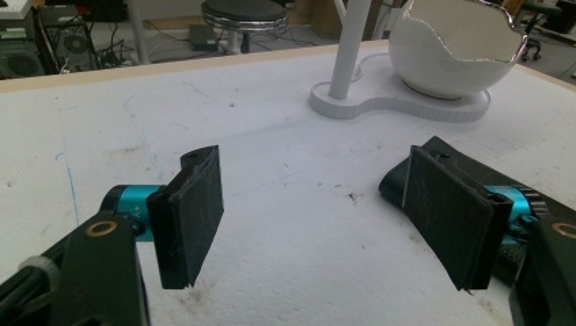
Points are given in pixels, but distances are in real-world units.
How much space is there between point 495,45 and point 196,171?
38.5cm

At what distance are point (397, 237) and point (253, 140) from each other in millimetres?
137

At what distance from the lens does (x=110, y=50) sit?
5.224 feet

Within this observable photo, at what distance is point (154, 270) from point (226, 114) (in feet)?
0.545

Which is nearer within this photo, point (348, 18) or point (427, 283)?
point (427, 283)

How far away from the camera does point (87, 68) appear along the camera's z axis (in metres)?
1.333

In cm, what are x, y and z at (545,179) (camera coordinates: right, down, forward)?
(23.6, 1.7, 26.6)

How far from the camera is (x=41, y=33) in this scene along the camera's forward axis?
1.157 m

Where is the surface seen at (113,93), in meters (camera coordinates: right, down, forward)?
(-0.170, -0.068, 0.287)

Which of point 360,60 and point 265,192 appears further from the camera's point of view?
point 360,60

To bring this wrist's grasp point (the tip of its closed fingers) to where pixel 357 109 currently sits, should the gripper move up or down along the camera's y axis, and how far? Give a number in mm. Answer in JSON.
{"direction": "up", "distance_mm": 61}

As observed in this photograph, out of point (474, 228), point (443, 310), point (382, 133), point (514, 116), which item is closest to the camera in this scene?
point (474, 228)

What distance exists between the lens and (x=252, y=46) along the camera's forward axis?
200.3 cm

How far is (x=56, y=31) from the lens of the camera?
3.974 ft

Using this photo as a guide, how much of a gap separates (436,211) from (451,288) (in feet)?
0.364

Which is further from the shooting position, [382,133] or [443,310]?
[382,133]

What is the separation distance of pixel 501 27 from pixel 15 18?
1557mm

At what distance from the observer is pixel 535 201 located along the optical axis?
3.06 inches

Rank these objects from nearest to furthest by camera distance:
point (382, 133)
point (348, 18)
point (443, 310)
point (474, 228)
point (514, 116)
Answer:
point (474, 228) < point (443, 310) < point (348, 18) < point (382, 133) < point (514, 116)

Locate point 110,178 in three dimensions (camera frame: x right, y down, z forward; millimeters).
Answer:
(-121, 12, 201)

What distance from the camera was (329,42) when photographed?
2254 mm

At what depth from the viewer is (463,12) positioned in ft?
1.127

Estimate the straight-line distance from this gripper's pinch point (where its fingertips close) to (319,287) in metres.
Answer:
0.078

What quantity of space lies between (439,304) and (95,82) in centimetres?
35.7

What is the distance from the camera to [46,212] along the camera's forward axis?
6.82 inches

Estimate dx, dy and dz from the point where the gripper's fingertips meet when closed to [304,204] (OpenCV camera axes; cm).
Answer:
(0.2, 2.3, 9.3)

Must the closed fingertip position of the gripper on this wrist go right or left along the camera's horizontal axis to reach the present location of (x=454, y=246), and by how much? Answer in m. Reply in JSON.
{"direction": "right", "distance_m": 0.035}
